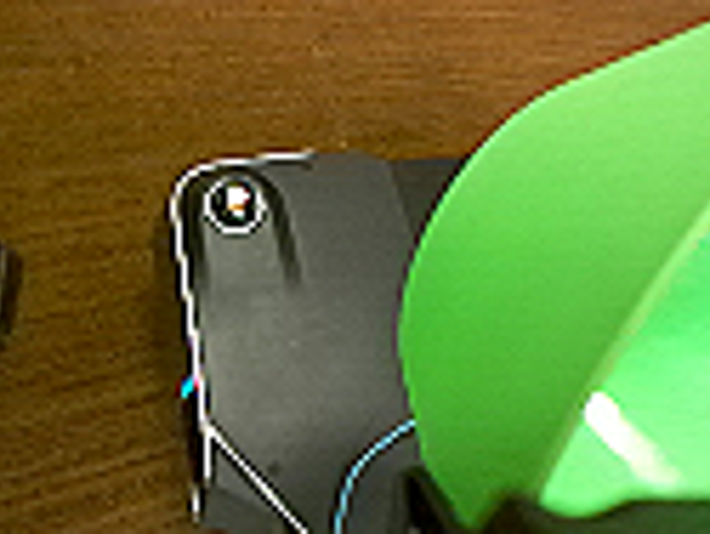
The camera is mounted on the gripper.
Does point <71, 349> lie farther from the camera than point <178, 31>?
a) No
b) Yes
a
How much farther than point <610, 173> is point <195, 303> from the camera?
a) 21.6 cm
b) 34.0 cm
b
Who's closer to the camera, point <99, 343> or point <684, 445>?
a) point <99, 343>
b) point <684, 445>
b
